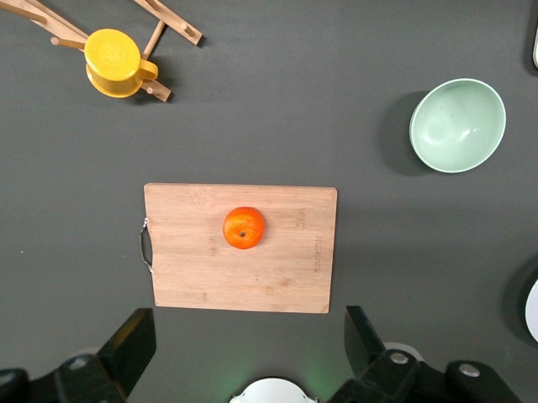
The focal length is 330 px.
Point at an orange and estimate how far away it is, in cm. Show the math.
Location: (244, 227)
Edge pixels: (243, 206), (243, 248)
Size in pixels = 248 - 206 = 42 px
True size: about 6.9 cm
Distance from the camera = focal length * true size / size in pixels = 330 * 6.9 / 42 = 54.2 cm
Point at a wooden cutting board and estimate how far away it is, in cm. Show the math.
Location: (281, 274)
Edge pixels: (152, 244), (332, 250)
Size in pixels = sqrt((332 - 152)^2 + (250 - 244)^2) = 180 px
True size: about 32.3 cm
Distance from the camera = focal length * true size / size in pixels = 330 * 32.3 / 180 = 59.2 cm
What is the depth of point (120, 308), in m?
0.64
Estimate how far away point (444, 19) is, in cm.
48.5
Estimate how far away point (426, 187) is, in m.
0.55
